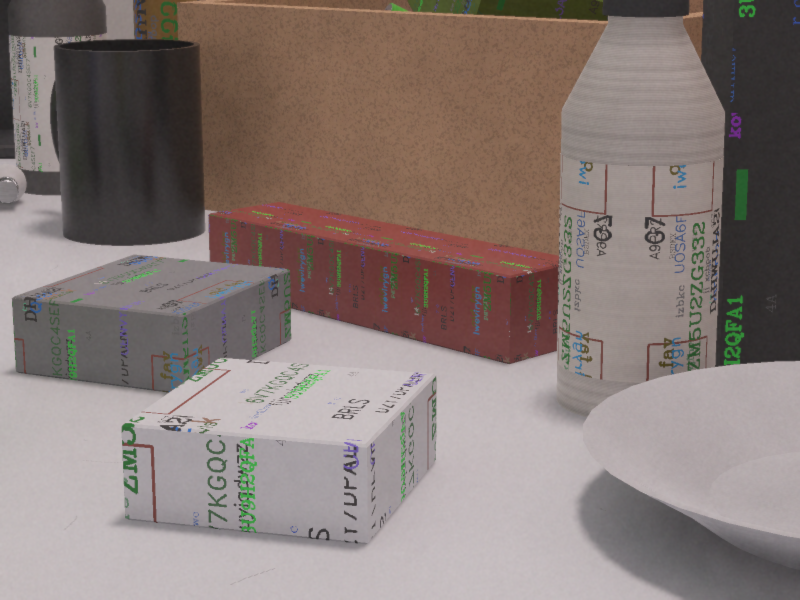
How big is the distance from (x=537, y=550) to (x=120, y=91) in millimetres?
478

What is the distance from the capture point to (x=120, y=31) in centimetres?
499.8

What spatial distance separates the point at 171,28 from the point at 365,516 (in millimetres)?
607

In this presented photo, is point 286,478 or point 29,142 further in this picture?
point 29,142

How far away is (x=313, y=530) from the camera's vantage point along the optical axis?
0.500 metres

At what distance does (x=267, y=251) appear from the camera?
0.781m

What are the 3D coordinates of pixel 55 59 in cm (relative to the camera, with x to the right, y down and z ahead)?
(-18.3, -12.8, 91.5)

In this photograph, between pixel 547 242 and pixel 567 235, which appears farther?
pixel 547 242

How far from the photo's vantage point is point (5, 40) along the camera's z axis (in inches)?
49.99

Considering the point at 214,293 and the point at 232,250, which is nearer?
the point at 214,293

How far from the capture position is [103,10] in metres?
1.063

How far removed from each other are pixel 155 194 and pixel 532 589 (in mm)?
495

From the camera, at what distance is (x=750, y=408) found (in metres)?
0.578

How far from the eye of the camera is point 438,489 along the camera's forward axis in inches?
21.35

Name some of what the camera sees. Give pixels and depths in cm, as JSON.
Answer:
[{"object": "box", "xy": [150, 321], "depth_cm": 64.3}]

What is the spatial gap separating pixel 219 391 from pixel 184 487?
4.3 centimetres

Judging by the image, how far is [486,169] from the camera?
89.0 centimetres

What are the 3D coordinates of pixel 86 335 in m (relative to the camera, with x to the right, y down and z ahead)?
(-0.119, 0.014, 0.656)
